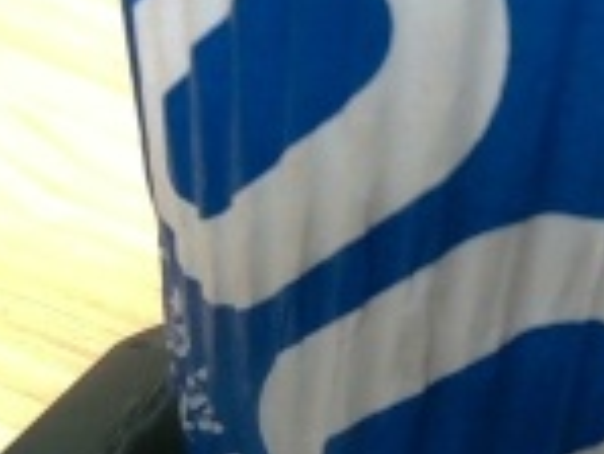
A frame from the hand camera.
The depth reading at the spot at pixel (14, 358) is 239 mm.
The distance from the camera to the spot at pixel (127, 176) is 318 mm.
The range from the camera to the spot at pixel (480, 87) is 44 mm.
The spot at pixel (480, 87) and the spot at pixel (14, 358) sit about 215 mm from each other.
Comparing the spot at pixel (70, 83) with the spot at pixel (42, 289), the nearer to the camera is the spot at pixel (42, 289).
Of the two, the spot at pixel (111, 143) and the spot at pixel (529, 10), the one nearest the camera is the spot at pixel (529, 10).
